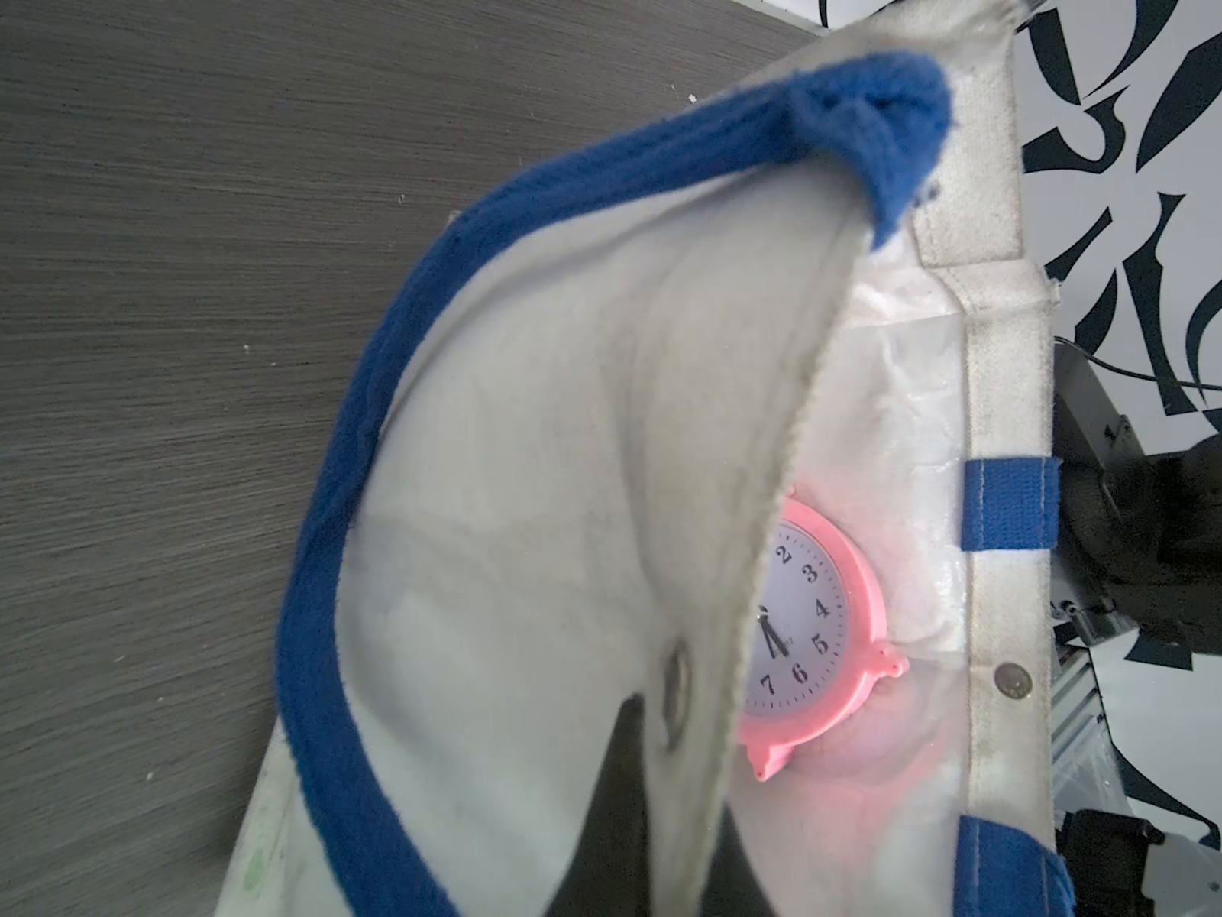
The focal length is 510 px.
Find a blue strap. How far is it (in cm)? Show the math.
Position in the image: (1009, 513)
Endpoints: (1010, 458), (1010, 549)
Apparent span = 549 - 458 = 91 px
Actual span ≈ 3.5 cm
Depth = focal length · actual span / apparent span = 510 · 3.5 / 91 = 19.6 cm
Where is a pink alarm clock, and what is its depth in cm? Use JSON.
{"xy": [820, 647], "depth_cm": 23.6}
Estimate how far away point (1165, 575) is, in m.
0.20
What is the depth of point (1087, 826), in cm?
39.2
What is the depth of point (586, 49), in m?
0.39
